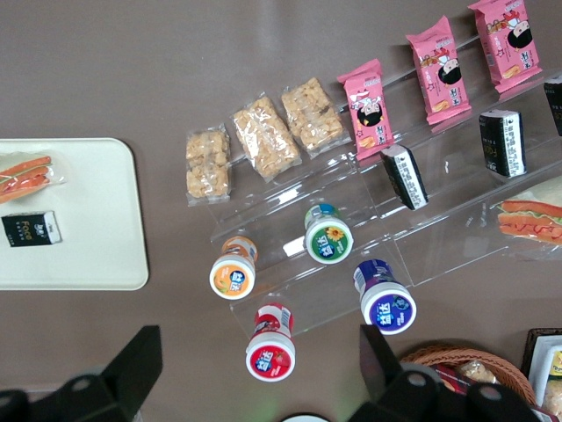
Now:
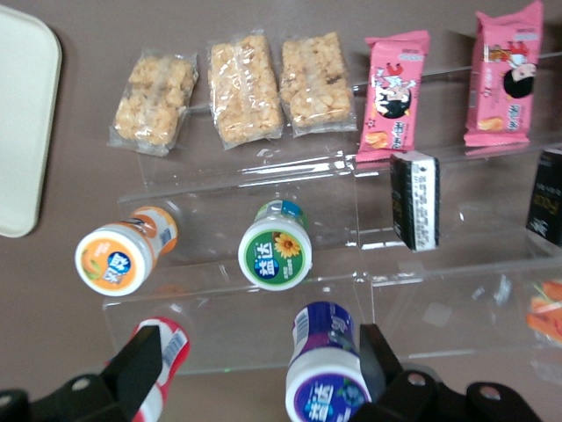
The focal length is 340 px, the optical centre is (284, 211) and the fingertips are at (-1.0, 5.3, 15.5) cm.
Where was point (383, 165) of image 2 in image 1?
[377, 158]
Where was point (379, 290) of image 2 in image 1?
[401, 241]
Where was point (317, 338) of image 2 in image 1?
[371, 281]
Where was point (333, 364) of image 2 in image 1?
[385, 290]
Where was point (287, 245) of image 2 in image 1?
[334, 233]
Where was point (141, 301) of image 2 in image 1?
[252, 298]
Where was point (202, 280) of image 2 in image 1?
[282, 274]
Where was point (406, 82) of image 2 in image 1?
[374, 99]
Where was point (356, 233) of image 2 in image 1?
[373, 208]
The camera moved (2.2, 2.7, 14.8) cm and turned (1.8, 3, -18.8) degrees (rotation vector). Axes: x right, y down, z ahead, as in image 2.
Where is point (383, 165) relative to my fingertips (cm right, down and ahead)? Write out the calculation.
Match in image 1: (377, 158)
Lens distortion: small
Corrected for the turn = (377, 158) rotated by (-1.8, -3, 18.8) degrees = (368, 199)
Shift in y = 199 - 165 = 34 px
Pixels from centre = 199 - 211 = -12 px
Depth = (focal length * move down - pixels from centre * move ahead) / shift = (340 * 2.7 - (-12) * 14.8) / 34 = (918 - (-177.6)) / 34 = 1095.6 / 34 = 32.2 cm
Right of the camera = (x - centre x) * depth / focal length = (383 - 284) * 32.2 / 340 = 9.4 cm
Down from the camera = (y - centre y) * depth / focal length = (165 - 211) * 32.2 / 340 = -4.4 cm
Offset = (right, down, depth) - fingertips = (9.4, -4.4, 32.2) - (-1.0, 5.3, 15.5) = (10.4, -9.7, 16.7) cm
Between the fingers? no
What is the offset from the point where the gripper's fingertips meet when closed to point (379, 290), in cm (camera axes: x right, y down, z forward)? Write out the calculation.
Match in image 1: (401, 241)
Lens distortion: small, but the parallax is too slight for a reliable depth
Estimated depth: about 28.3 cm
Right of the camera = (x - centre x) * depth / focal length = (379 - 284) * 28.3 / 340 = 7.9 cm
Down from the camera = (y - centre y) * depth / focal length = (290 - 211) * 28.3 / 340 = 6.6 cm
Offset = (right, down, depth) - fingertips = (7.9, 6.6, 28.3) - (-1.0, 5.3, 15.5) = (8.9, 1.3, 12.8) cm
Between the fingers? no
